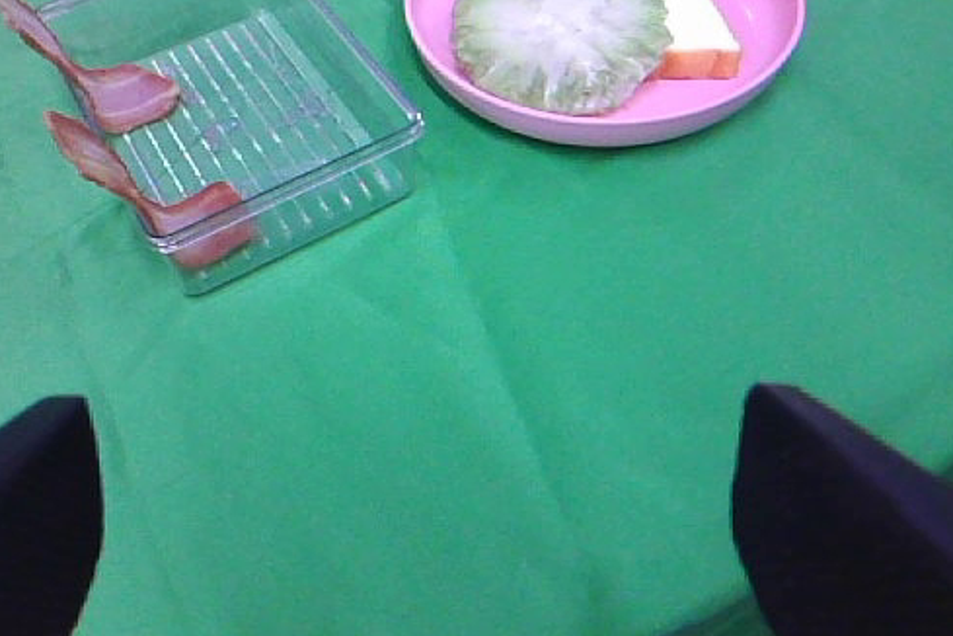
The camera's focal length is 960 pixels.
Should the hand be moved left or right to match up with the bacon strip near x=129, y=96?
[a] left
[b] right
a
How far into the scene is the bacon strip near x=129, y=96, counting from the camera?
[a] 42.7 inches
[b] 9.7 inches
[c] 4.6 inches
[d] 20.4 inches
d
